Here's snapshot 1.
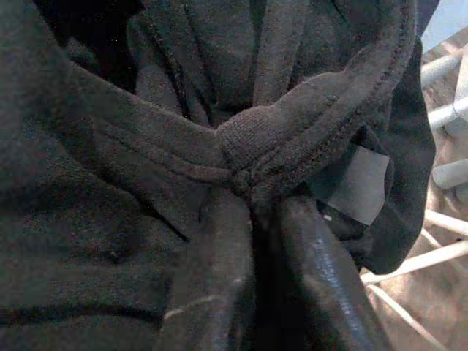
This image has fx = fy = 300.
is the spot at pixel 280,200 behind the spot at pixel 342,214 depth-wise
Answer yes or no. No
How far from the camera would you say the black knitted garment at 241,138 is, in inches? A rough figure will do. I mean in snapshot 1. The black knitted garment at 241,138 sits about 3 inches away.
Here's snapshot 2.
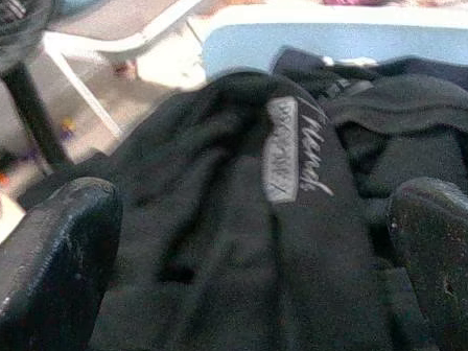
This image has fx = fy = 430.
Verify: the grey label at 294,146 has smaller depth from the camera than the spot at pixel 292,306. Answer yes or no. No
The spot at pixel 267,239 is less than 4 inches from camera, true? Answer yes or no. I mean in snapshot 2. No
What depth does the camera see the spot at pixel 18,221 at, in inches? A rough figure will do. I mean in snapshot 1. The camera is 3 inches from the spot at pixel 18,221.
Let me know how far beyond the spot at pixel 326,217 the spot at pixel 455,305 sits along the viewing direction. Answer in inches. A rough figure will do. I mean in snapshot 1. It's 28 inches farther away.
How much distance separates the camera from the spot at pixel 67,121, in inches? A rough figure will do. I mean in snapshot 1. Looks like 3 inches.
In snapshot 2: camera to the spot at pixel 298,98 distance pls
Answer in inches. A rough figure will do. I'd estimate 9 inches.
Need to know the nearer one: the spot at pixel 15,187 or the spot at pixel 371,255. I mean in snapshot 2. The spot at pixel 371,255, by the look of it.
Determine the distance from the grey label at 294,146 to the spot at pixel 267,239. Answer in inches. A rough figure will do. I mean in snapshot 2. It comes to 2 inches.
